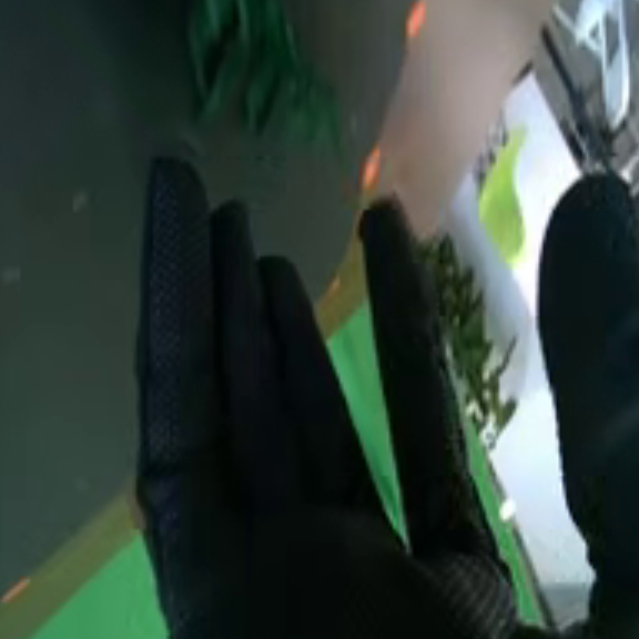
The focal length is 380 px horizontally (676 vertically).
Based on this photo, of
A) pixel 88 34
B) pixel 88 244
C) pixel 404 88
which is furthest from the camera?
pixel 404 88

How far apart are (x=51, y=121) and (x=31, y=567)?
269 mm

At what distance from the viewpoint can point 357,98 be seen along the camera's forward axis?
0.215 metres

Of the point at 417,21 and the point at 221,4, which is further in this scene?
the point at 417,21

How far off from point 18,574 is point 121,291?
20.1 cm

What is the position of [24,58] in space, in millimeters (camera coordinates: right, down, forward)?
(-77, -39, 103)

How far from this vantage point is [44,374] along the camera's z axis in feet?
0.592

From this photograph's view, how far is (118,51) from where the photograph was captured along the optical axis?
116 mm

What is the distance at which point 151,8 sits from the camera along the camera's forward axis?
11.5cm

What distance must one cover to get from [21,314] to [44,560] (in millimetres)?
216

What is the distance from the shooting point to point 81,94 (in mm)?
117

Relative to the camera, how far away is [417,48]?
22.5 centimetres

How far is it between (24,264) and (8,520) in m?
0.149

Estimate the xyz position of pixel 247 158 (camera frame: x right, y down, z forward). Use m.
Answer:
(-0.034, -0.044, 0.183)

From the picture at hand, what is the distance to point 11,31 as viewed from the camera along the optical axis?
9.8 cm

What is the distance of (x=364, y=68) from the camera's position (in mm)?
202

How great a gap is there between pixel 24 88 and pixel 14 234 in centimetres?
3.6

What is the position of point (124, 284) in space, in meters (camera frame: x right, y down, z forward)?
(-0.090, -0.009, 0.180)

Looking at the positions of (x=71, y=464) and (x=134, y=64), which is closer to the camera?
(x=134, y=64)

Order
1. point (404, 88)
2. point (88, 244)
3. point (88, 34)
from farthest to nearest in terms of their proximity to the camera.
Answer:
1. point (404, 88)
2. point (88, 244)
3. point (88, 34)

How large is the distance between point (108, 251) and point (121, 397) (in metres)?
0.095

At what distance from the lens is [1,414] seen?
0.178 m

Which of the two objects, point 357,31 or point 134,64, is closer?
point 134,64
